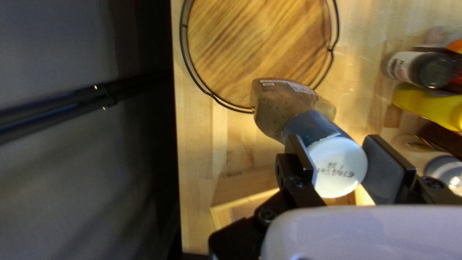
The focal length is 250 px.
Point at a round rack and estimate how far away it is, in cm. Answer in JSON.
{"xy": [260, 44], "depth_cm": 41.0}
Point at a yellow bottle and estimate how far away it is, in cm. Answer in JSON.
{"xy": [429, 103], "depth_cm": 35.1}
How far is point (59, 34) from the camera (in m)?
0.411
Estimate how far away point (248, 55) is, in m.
0.417
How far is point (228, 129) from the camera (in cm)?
49.3
